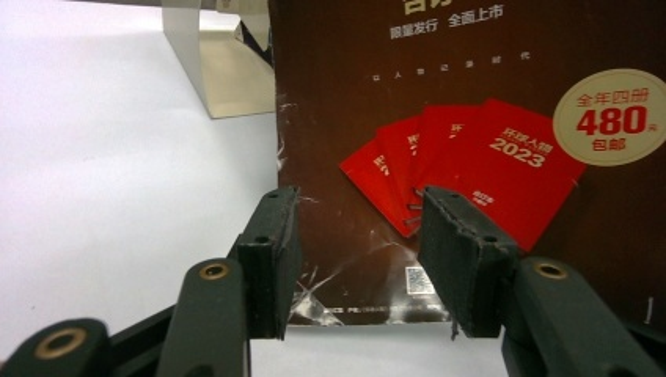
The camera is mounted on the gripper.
**At what distance from the camera does the spot at pixel (248,90) appear? Round it. Spell it out.**
Thirty-two centimetres

**Say how far the spot at pixel (376,115) is from the spot at pixel (146,123). Round it. Spell it out.**
Seventeen centimetres

**What is the depth separation between the spot at pixel (404,110) and the spot at pixel (146,123), the farther of the two? Round it. Spell it out.**
Four centimetres

**Could you estimate how far the spot at pixel (226,198) is from the camera? Round it. Spell it out.**
Twenty-three centimetres

**Tell me the distance from the camera to the spot at pixel (288,107). Round it. Spell it out.**
Twenty-three centimetres

**Please determine how far apart the spot at pixel (371,159) and the spot at pixel (248,90) are. Round it. Spell it out.**
Sixteen centimetres

**Give the depth of the spot at pixel (371,159) relative to the camera. Round it. Spell it out.**
Twenty-one centimetres

**How far away does the spot at pixel (376,115) sit from the point where this was shot? Round it. Spell it out.**
Twenty-two centimetres

